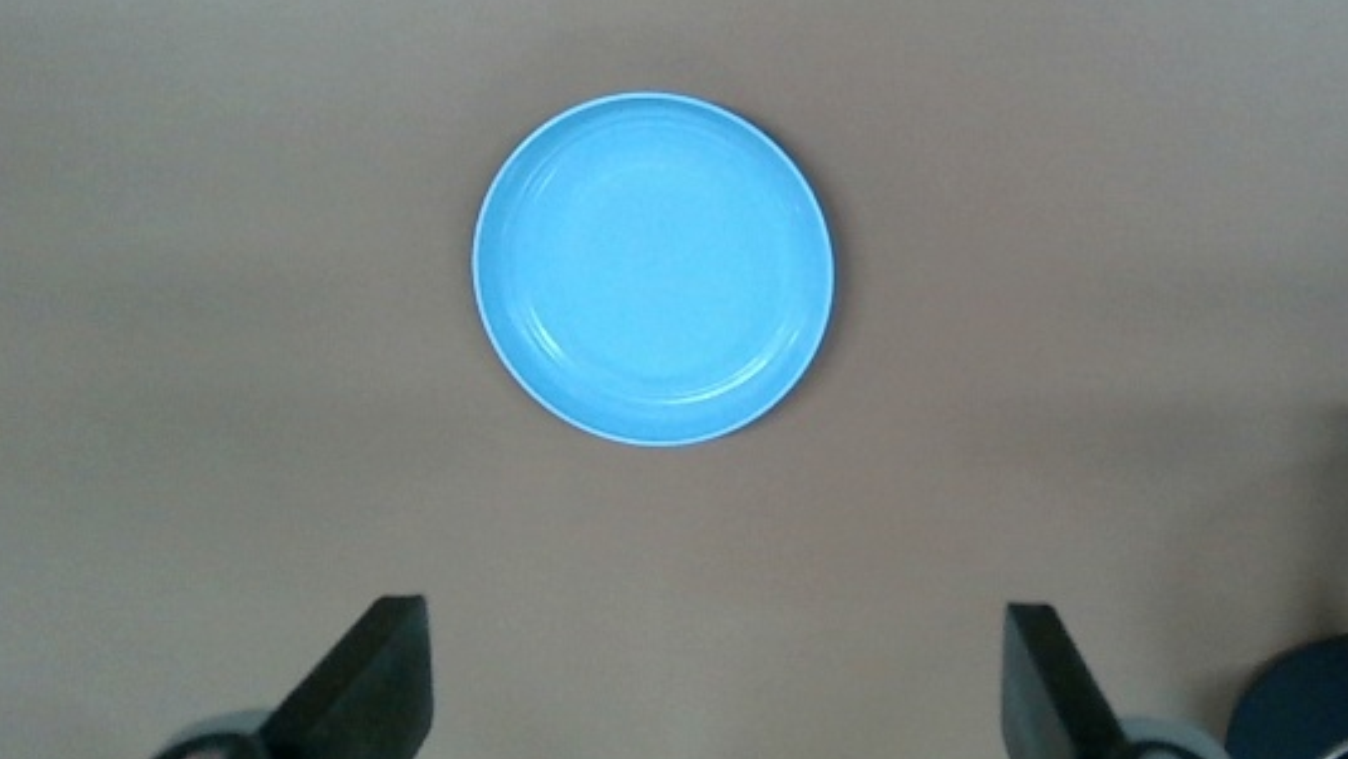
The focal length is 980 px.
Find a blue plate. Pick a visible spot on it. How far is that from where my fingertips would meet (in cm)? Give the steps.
Where the fingertips would meet: at (725, 626), depth ≈ 16.4 cm
Blue plate: at (653, 271), depth ≈ 55.5 cm
Ahead = object depth - fingertip depth = 55.5 - 16.4 = 39.1 cm
Right of the fingertips ≈ -6.6 cm
Down from the fingertips ≈ -6.0 cm
Total distance = √(ahead² + right² + down²) = √(39.1² + (-6.6)² + (-6.0)²) = 40.1 cm
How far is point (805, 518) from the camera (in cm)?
58.9
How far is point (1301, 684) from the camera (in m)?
0.571
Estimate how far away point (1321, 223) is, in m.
0.538
